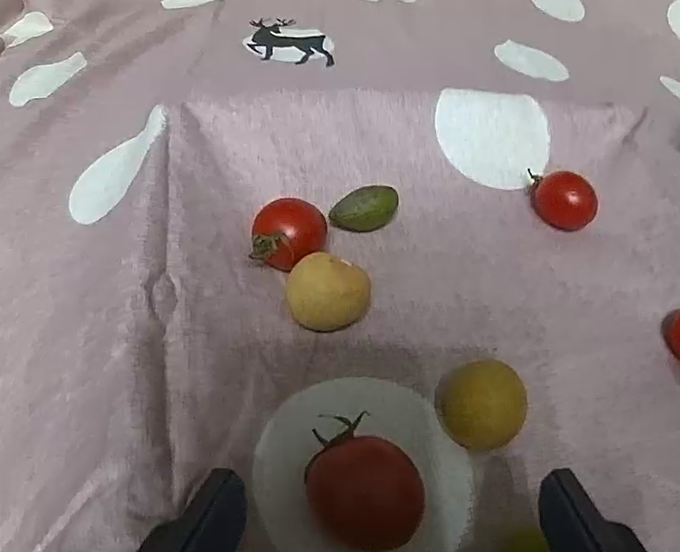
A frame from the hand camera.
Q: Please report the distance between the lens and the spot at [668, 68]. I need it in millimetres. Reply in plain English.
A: The depth is 438 millimetres.
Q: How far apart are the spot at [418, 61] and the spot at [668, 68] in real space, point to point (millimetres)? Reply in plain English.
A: About 348 millimetres, straight-line.
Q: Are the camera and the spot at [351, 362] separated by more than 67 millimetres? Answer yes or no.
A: Yes.
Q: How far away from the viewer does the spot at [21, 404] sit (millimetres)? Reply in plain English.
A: Estimated at 139 millimetres.
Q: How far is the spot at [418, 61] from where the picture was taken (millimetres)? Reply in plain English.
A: Depth: 333 millimetres.
